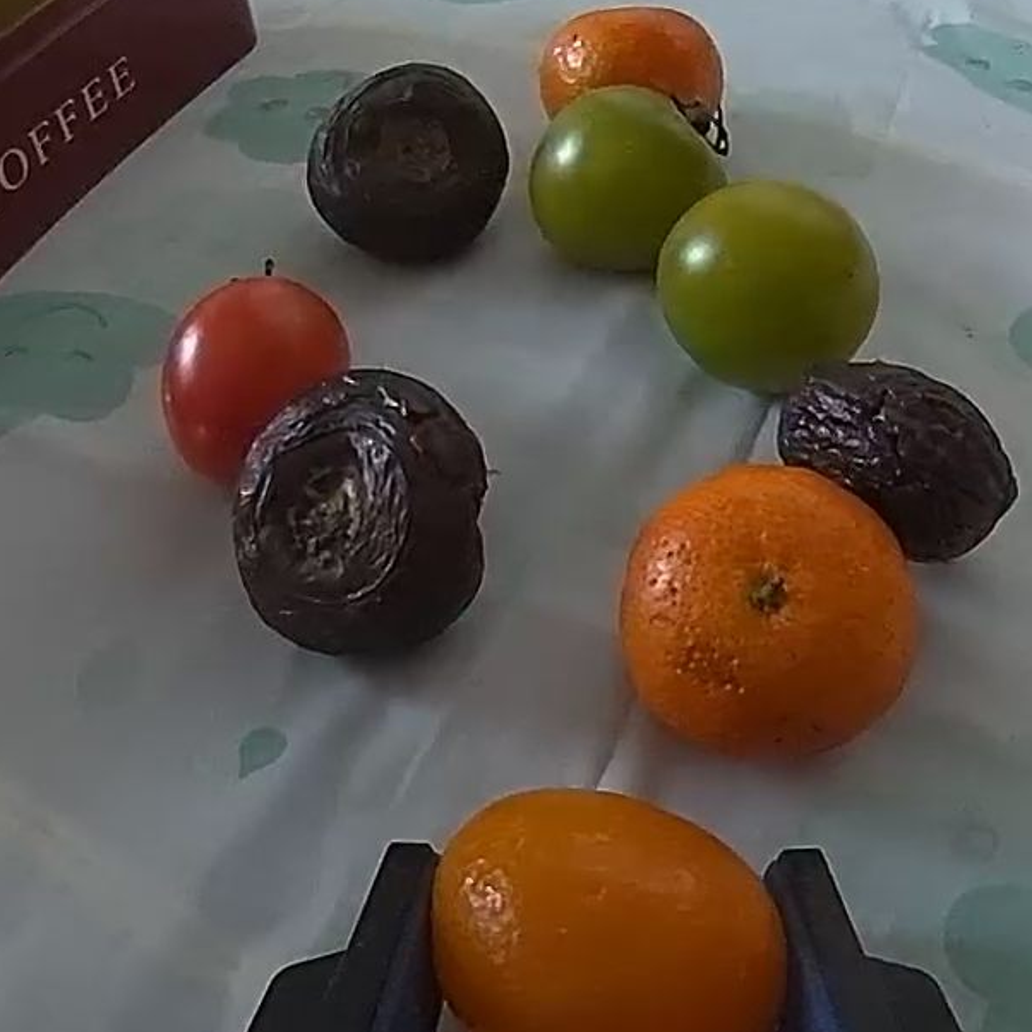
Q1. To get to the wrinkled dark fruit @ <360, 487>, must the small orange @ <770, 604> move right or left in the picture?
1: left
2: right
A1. 1: left

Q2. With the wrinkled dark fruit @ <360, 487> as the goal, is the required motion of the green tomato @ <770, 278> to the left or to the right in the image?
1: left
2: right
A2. 1: left

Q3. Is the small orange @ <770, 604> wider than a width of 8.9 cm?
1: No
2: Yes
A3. 1: No

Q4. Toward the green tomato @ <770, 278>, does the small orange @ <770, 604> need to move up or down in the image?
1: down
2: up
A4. 2: up

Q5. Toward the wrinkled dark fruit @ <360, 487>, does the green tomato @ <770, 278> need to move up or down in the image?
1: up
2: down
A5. 2: down

